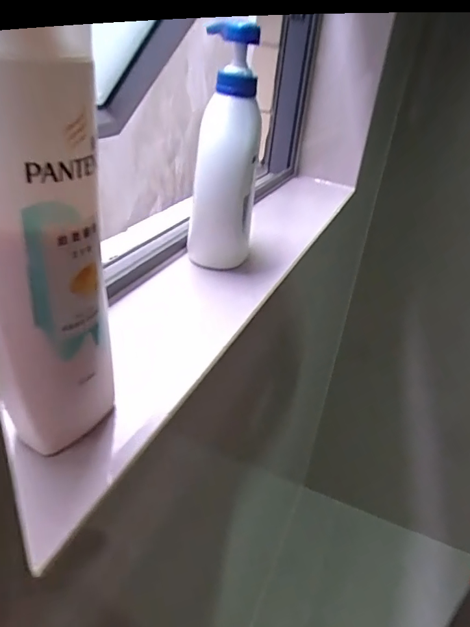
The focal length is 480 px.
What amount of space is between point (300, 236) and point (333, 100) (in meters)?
0.237

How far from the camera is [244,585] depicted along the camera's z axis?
1.352 meters

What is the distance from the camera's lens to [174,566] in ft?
4.079

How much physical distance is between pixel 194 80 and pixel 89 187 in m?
1.850

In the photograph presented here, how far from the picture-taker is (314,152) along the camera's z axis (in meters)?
0.826

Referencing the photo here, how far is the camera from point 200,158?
1.400 ft

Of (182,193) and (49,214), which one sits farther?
(182,193)

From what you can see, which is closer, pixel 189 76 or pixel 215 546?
pixel 215 546

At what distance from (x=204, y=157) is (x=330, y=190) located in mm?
462

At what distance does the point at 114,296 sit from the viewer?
1.328ft

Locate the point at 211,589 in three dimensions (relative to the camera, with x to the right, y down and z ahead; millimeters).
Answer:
(-63, 735, 1273)

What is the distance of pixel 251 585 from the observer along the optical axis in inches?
53.51

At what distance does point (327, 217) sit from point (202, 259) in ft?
1.380

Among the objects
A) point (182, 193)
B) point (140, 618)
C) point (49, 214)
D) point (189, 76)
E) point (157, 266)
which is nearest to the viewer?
point (49, 214)

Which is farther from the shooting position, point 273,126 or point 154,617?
point 154,617

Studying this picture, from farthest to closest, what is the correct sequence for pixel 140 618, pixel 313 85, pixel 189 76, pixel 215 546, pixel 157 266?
pixel 189 76
pixel 215 546
pixel 140 618
pixel 313 85
pixel 157 266

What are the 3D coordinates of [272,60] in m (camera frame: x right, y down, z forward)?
(0.061, -0.409, 0.772)

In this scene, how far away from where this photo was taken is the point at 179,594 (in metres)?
1.237

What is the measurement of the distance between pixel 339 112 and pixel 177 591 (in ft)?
3.907

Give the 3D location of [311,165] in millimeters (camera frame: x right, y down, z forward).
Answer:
(135, -258, 835)

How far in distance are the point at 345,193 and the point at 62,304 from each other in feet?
2.362

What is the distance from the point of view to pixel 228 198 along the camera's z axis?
1.489 ft

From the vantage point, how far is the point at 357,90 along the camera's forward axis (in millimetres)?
820
